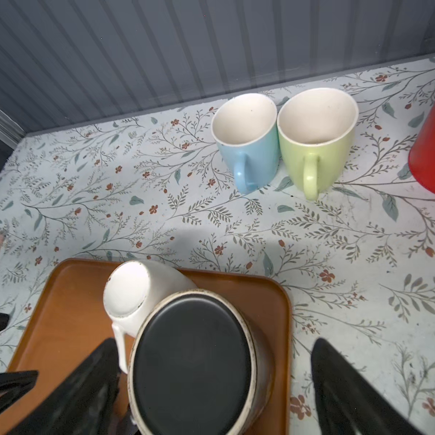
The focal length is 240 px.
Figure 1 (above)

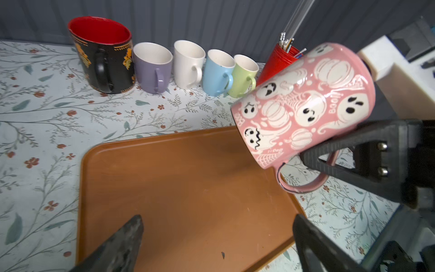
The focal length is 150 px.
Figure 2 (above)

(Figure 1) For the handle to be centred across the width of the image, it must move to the left.
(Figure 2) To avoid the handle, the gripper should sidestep right.
